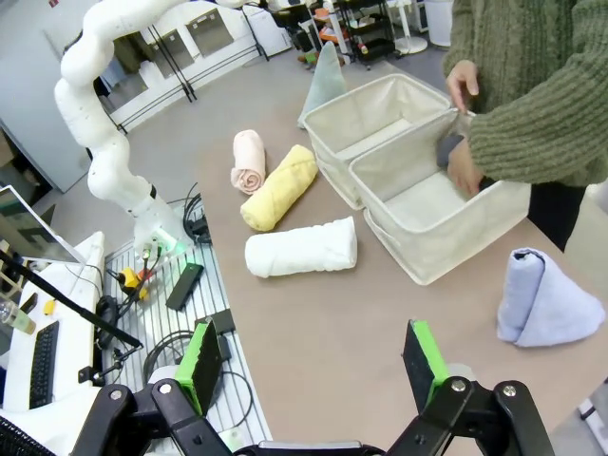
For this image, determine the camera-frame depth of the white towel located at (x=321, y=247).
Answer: 60.8 cm from the camera.
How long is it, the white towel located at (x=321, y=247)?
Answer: Best guess, 21.2 cm.
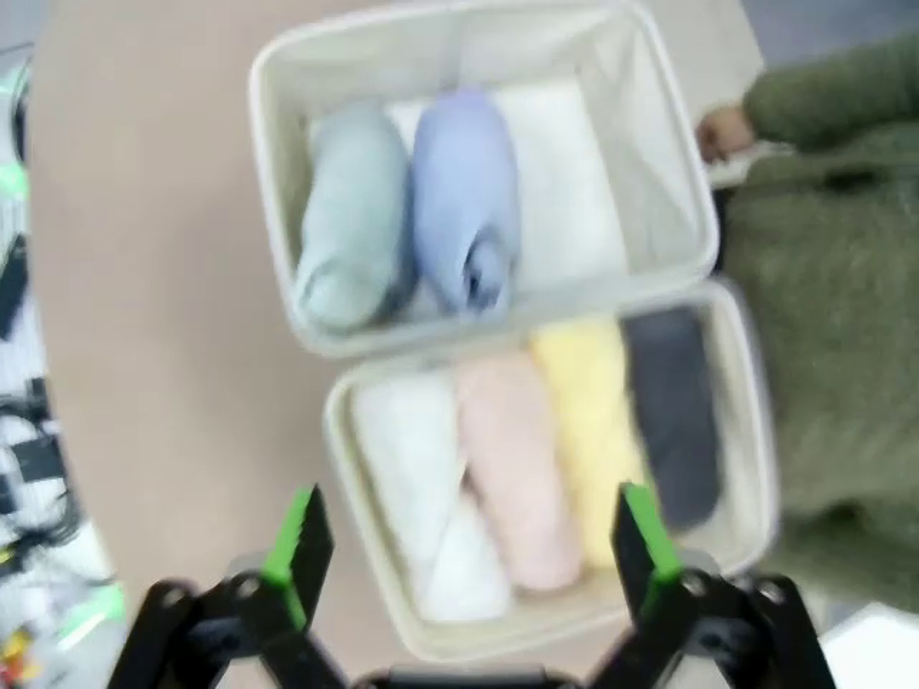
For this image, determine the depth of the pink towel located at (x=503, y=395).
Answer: 36.3 cm from the camera.
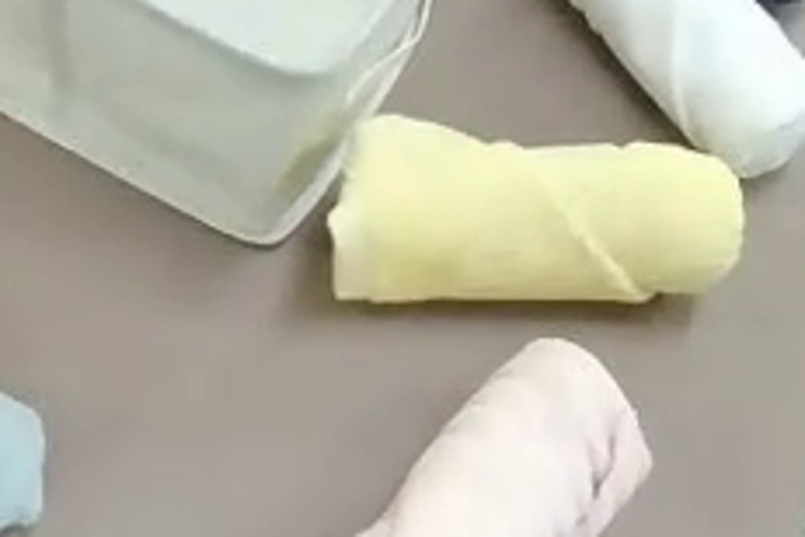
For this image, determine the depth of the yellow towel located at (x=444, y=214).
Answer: 60.6 cm from the camera.
